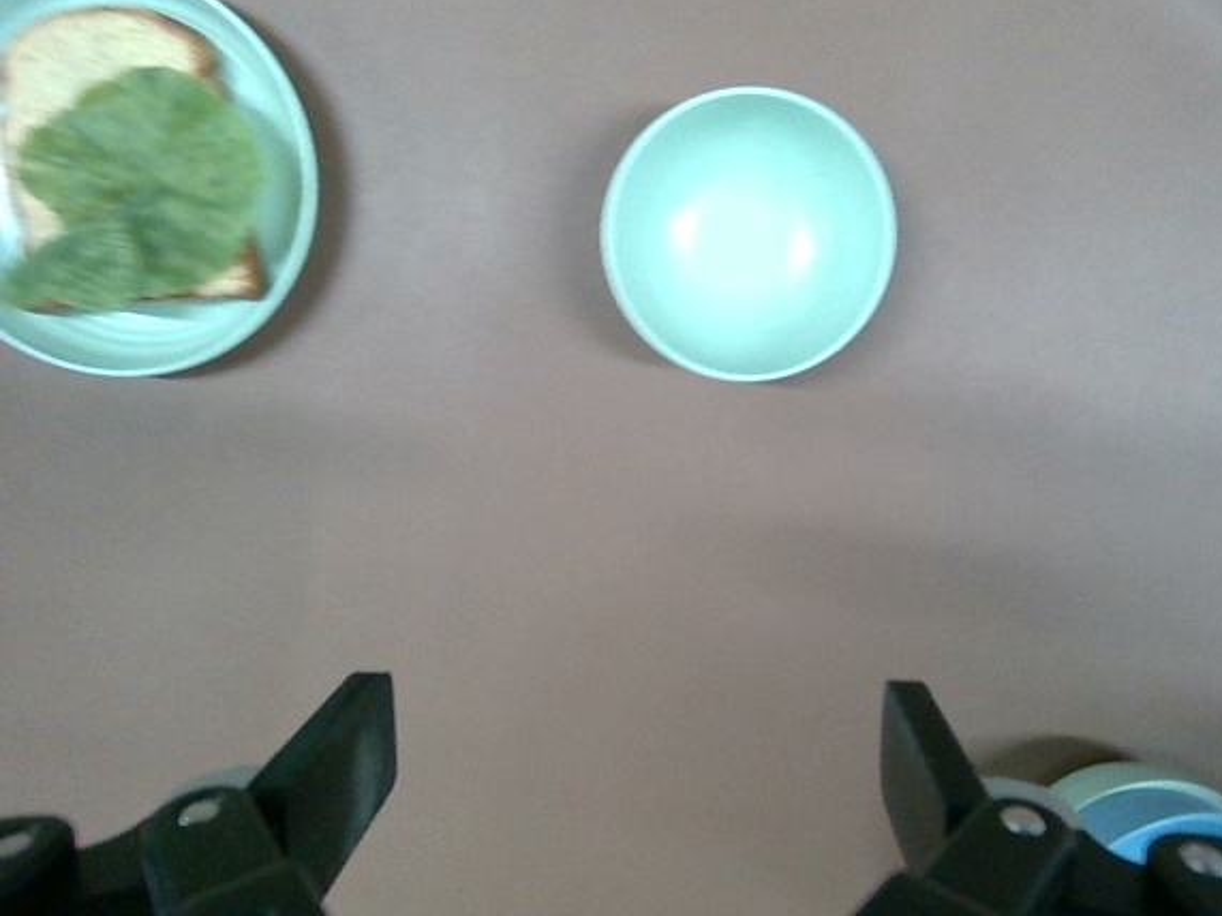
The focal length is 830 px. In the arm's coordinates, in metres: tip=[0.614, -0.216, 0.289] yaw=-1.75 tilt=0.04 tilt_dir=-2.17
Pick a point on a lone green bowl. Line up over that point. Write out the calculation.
Lone green bowl: at (747, 234)
Where the gripper would land: (655, 470)
Gap right in the image ≈ 0.051 m
Gap up in the image ≈ 0.125 m
Image right, in the arm's axes = (cos(yaw), sin(yaw)) = (cos(-1.75), sin(-1.75)) = (-0.178, -0.984)
Image up, in the arm's axes = (-sin(yaw), cos(yaw)) = (0.984, -0.178)
Move = gap right × image right + gap up × image up = 0.051 × (-0.178, -0.984) + 0.125 × (0.984, -0.178) = (0.114, -0.072) m
Target = tip + move = (0.614, -0.216) + (0.114, -0.072) = (0.728, -0.288) m
Distance to move = √(0.114² + (-0.072)²) = 0.135 m
Lined up to begin with (within 0.02 m)? 0.135 ≥ 0.02, so no
